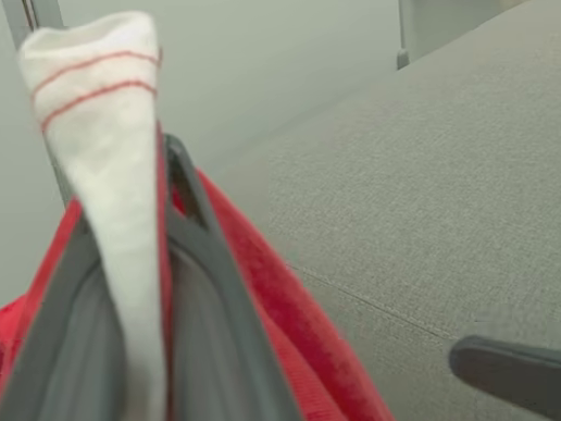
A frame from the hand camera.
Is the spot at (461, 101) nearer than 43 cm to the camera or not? no
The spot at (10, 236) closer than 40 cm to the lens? no
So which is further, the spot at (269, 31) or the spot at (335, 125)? The spot at (269, 31) is deeper.
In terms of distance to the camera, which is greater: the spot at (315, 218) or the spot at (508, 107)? It's the spot at (508, 107).
